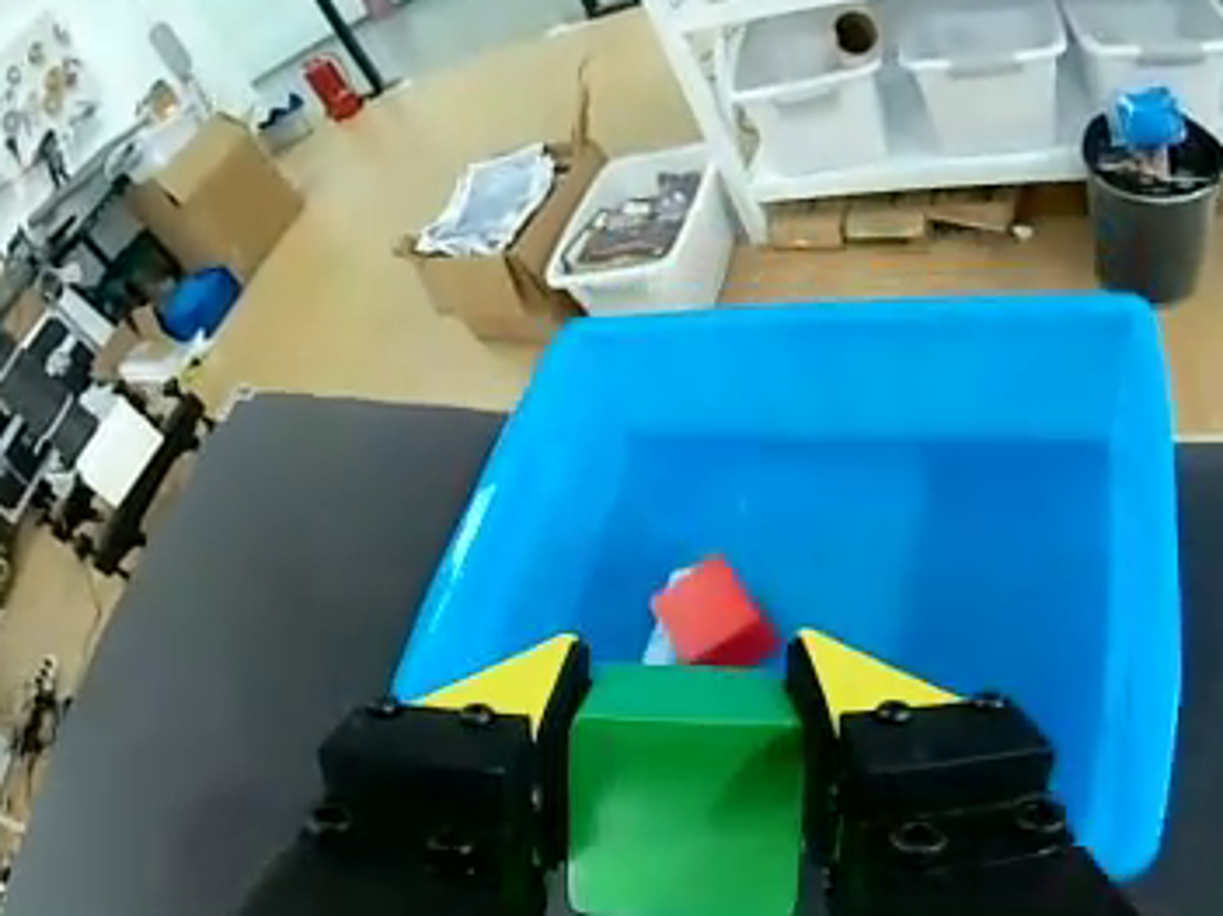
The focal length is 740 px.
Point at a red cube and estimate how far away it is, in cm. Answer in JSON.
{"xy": [712, 607], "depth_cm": 23.2}
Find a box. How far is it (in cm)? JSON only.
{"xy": [1019, 520], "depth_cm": 24.2}
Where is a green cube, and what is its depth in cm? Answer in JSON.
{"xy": [684, 792], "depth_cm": 8.6}
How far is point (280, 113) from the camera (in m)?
3.69
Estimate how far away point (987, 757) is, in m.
0.07
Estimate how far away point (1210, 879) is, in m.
0.14
